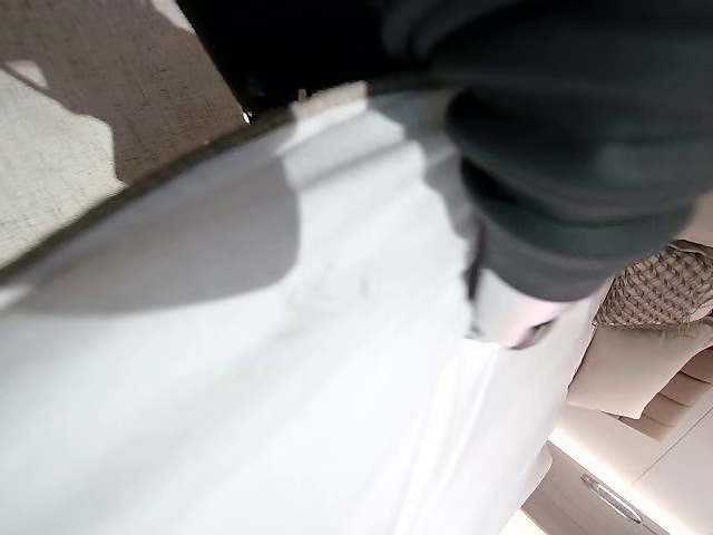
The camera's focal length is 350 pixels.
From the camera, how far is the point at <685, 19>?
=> 7.3 cm
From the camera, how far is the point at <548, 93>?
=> 7.3 cm
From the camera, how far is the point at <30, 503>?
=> 10.5 cm
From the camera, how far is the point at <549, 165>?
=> 8.2 cm
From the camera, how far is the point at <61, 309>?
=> 10.7 cm
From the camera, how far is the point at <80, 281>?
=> 10.9 cm
